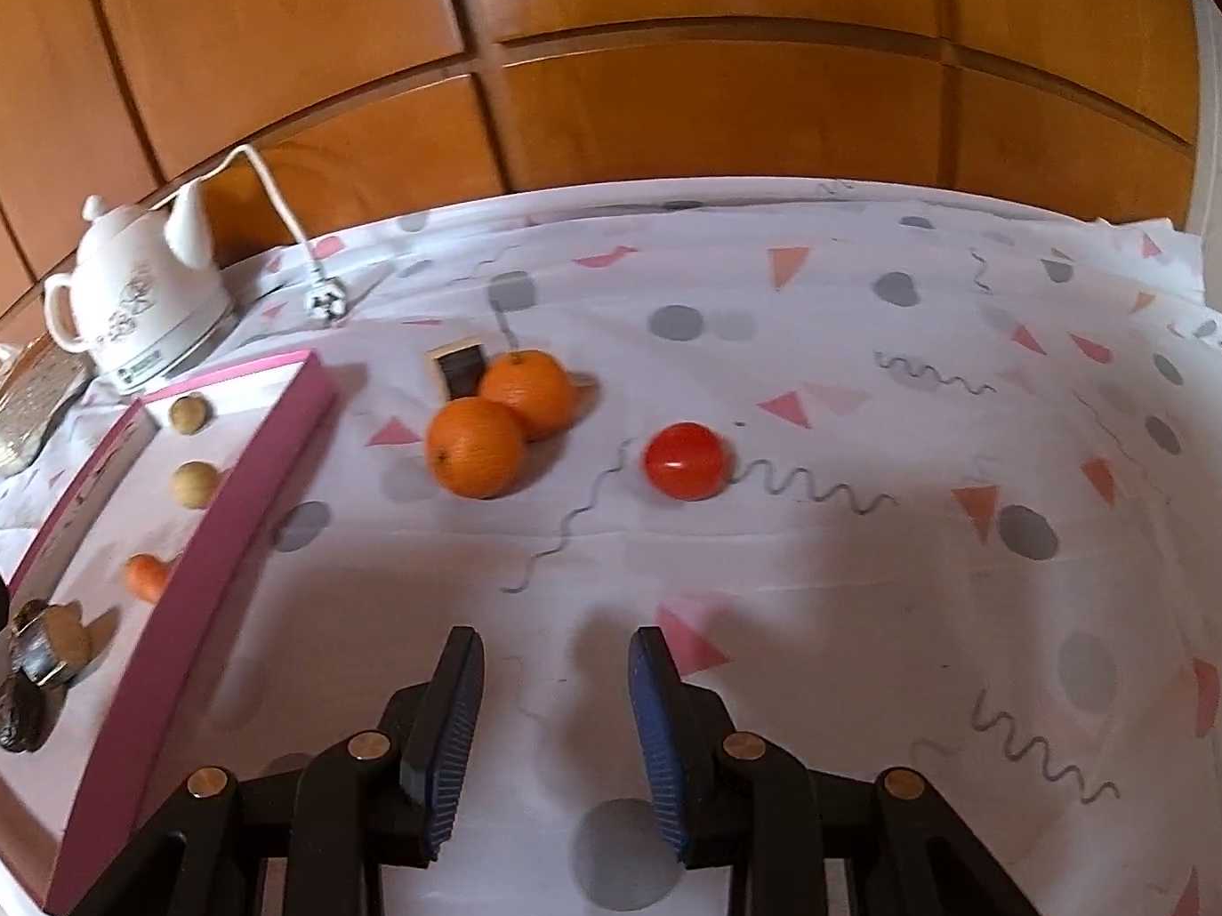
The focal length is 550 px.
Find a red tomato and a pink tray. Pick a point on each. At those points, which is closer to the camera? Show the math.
Red tomato: at (687, 462), depth ≈ 18.8 cm
Pink tray: at (129, 763), depth ≈ 13.5 cm
Compare the depths: 13.5 < 18.8
Answer: pink tray
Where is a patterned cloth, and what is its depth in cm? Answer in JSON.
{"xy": [984, 547], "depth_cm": 15.6}
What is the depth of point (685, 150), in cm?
36.8
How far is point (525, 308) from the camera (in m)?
0.311
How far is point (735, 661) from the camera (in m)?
0.153
